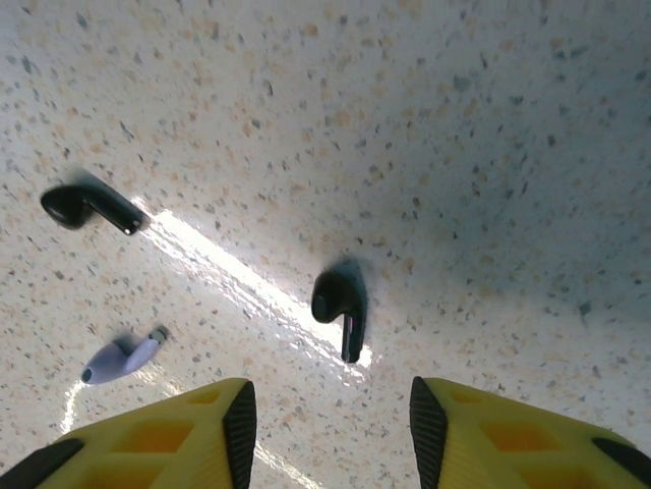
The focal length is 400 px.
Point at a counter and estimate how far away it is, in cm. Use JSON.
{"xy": [488, 153], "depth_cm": 10.7}
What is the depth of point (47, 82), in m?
0.130
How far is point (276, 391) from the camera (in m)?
0.145
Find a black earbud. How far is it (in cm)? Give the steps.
Location: (341, 301)
Edge pixels: (317, 277), (362, 343)
Size in the image = √((362 − 317)² + (343 − 277)²) = 80 px
Physical size ≈ 2.6 cm
Distance = focal length × physical size ÷ size in the image = 400 × 2.6 ÷ 80 = 13.0 cm
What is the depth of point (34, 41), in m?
0.127
